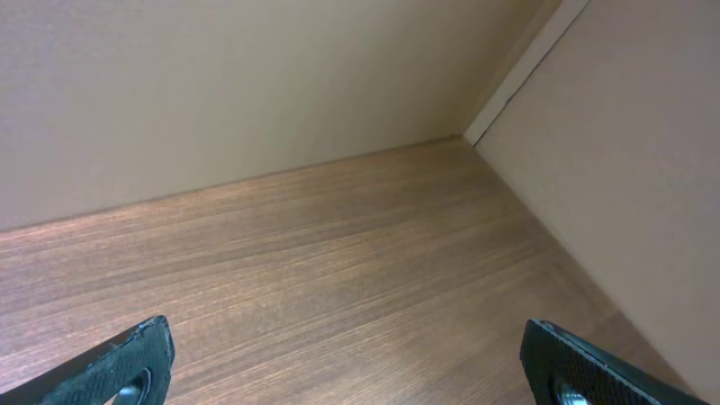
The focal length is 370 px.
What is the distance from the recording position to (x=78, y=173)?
1.208 ft

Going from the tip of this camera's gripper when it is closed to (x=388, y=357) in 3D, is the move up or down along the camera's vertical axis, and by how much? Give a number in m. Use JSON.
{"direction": "down", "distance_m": 0.142}

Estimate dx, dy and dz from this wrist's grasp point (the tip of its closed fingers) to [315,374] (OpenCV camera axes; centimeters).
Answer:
(-4.3, 14.6, 28.6)

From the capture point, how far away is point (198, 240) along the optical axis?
440 mm

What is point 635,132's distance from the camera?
1.667 ft

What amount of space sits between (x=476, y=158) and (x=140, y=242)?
1.870 feet

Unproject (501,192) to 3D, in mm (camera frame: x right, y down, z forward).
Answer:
(258, -15, 651)

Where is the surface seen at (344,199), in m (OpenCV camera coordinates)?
(-0.018, -0.002, 0.543)

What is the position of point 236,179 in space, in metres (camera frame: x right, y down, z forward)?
(-0.165, -0.030, 0.503)

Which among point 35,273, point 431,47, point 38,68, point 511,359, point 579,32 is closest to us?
point 38,68

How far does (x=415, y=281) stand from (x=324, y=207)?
6.42 inches

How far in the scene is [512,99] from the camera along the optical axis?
0.650 meters

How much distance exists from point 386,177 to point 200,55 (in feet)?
1.115

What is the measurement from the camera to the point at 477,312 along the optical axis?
18.89 inches

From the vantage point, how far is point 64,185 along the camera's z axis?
0.371m

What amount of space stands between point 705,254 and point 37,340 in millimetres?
765

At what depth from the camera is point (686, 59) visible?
45.2 cm

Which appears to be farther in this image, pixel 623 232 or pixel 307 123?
pixel 623 232

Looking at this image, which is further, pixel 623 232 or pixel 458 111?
pixel 458 111

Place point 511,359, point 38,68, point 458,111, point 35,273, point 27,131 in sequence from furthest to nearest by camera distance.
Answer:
point 458,111 > point 511,359 > point 35,273 > point 27,131 > point 38,68

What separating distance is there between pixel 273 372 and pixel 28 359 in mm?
218

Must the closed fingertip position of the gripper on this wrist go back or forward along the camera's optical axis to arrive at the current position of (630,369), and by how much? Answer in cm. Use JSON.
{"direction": "back", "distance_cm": 2.9}

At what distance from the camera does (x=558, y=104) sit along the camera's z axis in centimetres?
58.7

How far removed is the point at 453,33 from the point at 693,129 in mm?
326

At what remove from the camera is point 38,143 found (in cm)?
32.3

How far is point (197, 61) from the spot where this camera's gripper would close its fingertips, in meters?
0.328

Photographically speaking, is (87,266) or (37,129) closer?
(37,129)
